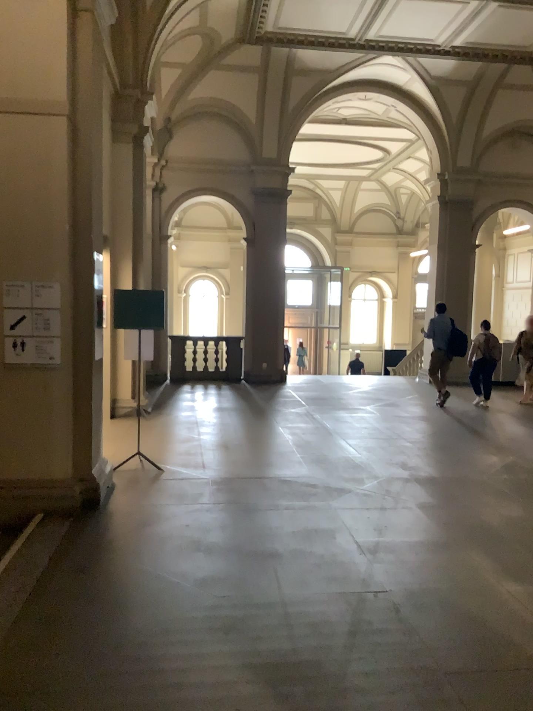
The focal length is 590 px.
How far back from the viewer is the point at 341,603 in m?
3.34

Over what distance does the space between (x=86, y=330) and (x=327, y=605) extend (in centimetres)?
284

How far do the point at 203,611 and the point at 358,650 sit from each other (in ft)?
2.79

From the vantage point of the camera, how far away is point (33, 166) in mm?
4617

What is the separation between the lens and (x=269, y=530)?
438cm

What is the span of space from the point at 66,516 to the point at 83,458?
1.66 feet

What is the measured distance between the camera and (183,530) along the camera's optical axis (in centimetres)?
434

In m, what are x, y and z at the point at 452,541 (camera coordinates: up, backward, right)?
(-1.39, -4.27, 1.35)

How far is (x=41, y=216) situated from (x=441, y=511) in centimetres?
397

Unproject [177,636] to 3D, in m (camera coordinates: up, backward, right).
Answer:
(-1.43, -2.95, -0.44)

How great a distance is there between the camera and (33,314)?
4.68 metres

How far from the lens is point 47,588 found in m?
3.44

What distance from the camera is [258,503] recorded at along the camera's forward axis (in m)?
4.99

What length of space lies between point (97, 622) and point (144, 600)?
0.31 m

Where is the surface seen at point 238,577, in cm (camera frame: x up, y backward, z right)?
(-139, -361, -16)

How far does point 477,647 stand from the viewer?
2943 millimetres

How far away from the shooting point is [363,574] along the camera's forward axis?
370cm
